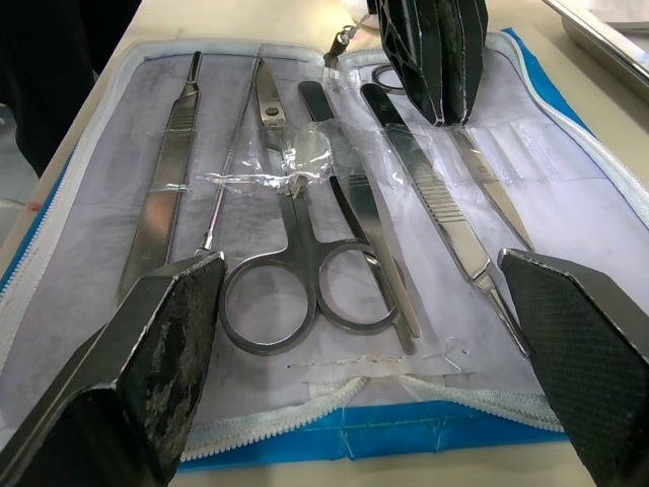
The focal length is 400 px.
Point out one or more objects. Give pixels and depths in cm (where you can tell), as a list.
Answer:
- ring-handled scissors [295,274]
- instruments [303,218]: 11.6 cm

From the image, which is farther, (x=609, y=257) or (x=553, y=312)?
(x=609, y=257)

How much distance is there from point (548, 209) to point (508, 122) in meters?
0.05

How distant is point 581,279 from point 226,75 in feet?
0.51

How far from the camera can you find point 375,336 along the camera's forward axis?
0.313ft

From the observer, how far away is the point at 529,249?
112mm

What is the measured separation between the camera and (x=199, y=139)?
140mm

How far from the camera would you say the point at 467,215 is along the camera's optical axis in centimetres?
12.0

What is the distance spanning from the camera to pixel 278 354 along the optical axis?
0.304ft

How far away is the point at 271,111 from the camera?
0.502 ft

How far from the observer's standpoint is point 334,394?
85mm

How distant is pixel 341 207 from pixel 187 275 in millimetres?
57

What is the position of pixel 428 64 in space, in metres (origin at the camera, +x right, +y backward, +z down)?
(0.039, -0.147, -0.066)

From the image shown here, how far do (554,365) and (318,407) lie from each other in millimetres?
47

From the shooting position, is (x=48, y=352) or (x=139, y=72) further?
(x=139, y=72)

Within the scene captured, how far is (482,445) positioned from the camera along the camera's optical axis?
81 mm

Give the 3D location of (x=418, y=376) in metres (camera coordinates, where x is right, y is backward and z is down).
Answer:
(0.021, -0.088, 0.030)

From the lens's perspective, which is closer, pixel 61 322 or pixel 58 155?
pixel 61 322
